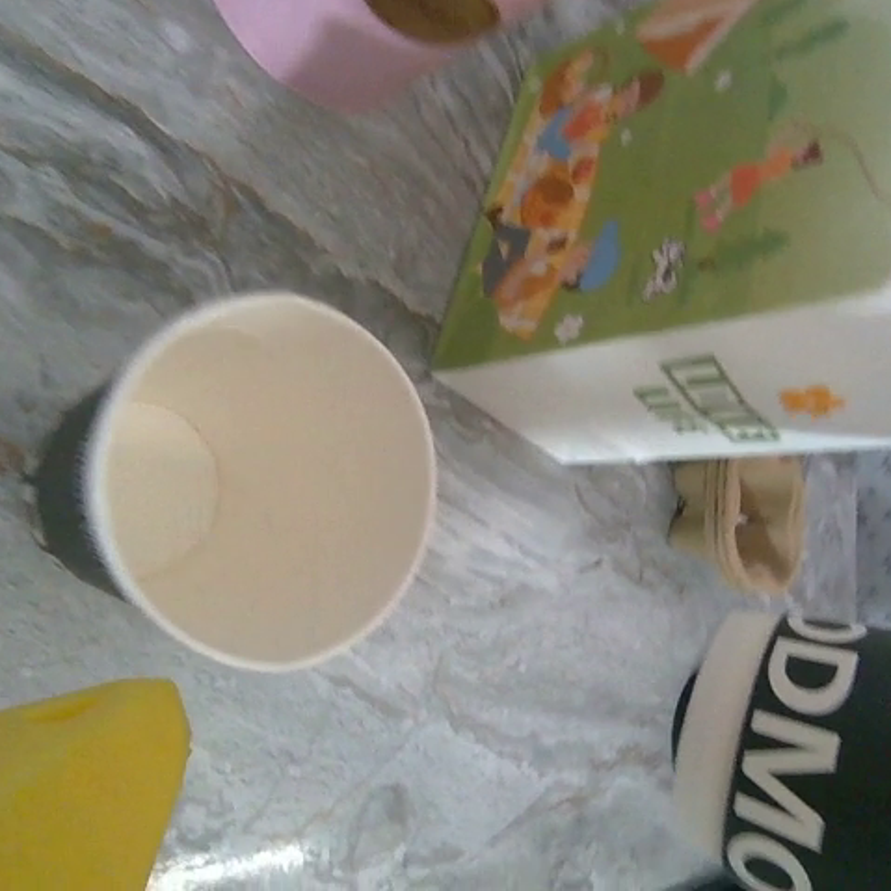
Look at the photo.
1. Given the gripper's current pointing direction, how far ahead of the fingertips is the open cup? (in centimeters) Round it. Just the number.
15
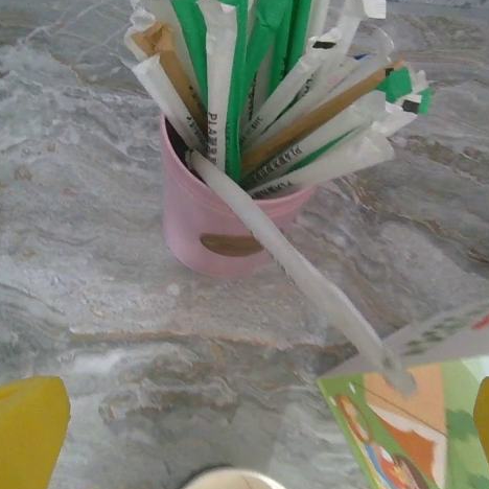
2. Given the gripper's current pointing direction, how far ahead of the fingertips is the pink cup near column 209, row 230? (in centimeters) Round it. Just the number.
17
